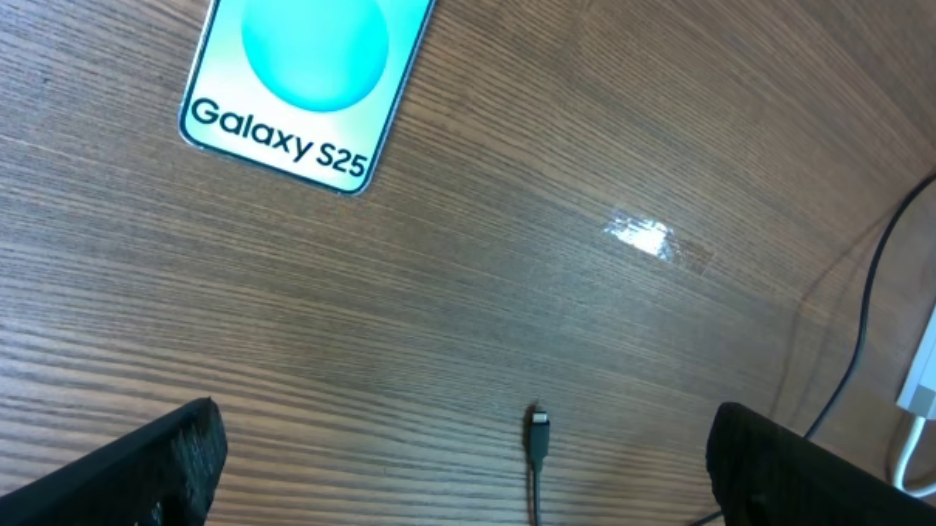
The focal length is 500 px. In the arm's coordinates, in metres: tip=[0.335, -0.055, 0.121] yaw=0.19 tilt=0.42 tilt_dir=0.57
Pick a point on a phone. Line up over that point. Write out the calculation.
Phone: pixel (313, 31)
Going straight down, the gripper lands at: (349, 238)
Error right in the image ≈ -0.009 m
Error up in the image ≈ 0.082 m
Image right, in the arm's axes = (cos(yaw), sin(yaw)) = (cos(0.19), sin(0.19)) = (0.982, 0.189)
Image up, in the arm's axes = (-sin(yaw), cos(yaw)) = (-0.189, 0.982)
Move = error right × image right + error up × image up = -0.009 × (0.982, 0.189) + 0.082 × (-0.189, 0.982) = (-0.024, 0.079) m
Target = tip + move = (0.335, -0.055) + (-0.024, 0.079) = (0.311, 0.024) m
Distance to move = √((-0.024)² + 0.079²) = 0.083 m
Lined up already (within 0.02 m)? 0.083 ≥ 0.02, so no
